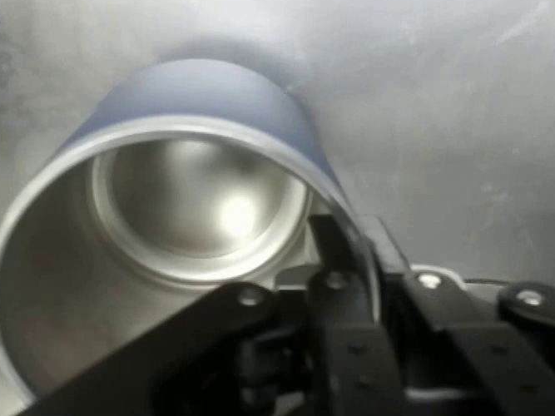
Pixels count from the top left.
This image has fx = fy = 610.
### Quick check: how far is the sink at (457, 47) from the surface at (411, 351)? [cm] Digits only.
14.2

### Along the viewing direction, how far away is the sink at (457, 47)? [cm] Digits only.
23.2

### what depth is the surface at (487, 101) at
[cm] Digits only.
23.9

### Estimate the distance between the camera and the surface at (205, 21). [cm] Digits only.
23.2

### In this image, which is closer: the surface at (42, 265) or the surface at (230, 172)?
surface at (42, 265)

